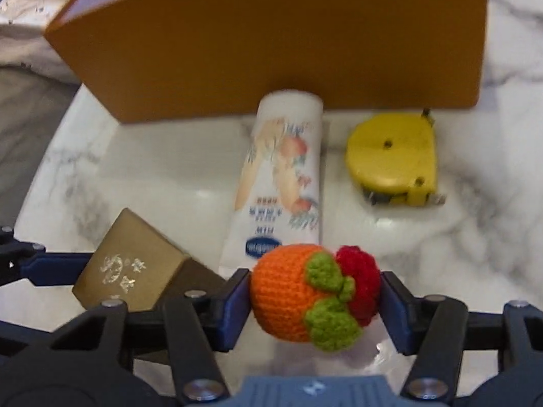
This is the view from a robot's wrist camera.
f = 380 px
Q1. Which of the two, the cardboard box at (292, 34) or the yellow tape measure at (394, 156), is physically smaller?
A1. yellow tape measure

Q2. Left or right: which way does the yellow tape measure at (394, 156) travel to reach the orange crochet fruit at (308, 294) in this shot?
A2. left

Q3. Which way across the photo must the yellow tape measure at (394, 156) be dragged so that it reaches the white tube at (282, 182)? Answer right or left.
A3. left

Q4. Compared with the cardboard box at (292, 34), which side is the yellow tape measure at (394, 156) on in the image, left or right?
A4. right

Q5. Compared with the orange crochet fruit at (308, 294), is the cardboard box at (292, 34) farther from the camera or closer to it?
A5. farther

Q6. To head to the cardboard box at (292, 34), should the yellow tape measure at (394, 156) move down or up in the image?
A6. up

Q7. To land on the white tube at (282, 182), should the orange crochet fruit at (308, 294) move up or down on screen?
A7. up

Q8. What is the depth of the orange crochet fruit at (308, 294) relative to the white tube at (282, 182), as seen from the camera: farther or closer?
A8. closer

